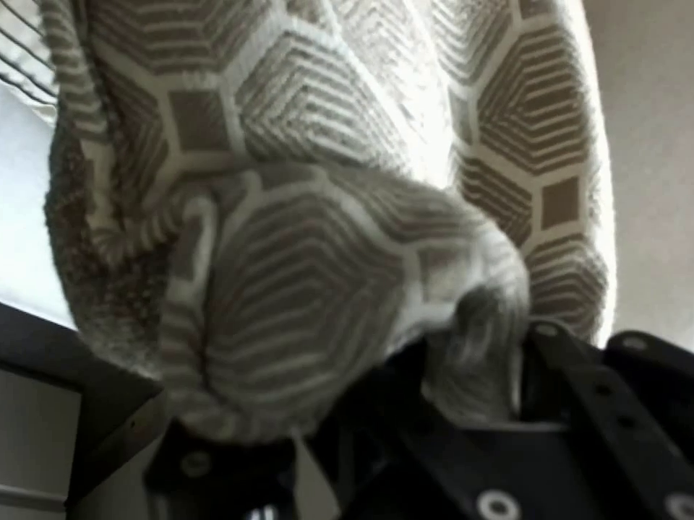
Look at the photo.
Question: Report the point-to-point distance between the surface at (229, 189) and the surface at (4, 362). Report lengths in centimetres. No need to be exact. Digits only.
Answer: 151

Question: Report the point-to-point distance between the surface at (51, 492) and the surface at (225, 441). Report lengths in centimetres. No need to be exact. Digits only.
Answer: 142

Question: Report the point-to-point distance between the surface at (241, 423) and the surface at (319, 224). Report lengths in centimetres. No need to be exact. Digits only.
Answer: 4

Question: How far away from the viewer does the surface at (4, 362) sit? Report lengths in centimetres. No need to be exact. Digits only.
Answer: 133

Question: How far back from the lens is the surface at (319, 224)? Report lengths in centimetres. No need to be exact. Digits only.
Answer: 9

